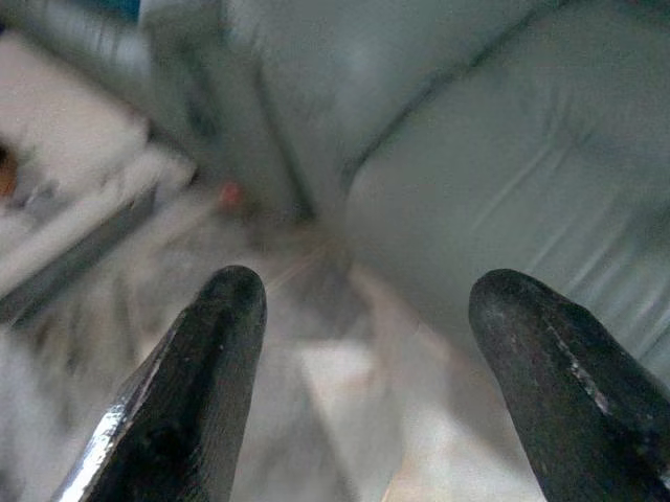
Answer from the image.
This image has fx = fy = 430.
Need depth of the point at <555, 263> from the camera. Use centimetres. 38.9
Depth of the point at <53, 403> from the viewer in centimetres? 87.7
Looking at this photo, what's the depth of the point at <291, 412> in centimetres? 79.4
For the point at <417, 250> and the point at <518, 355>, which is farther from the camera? point at <417, 250>
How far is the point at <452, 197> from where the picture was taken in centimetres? 44.1
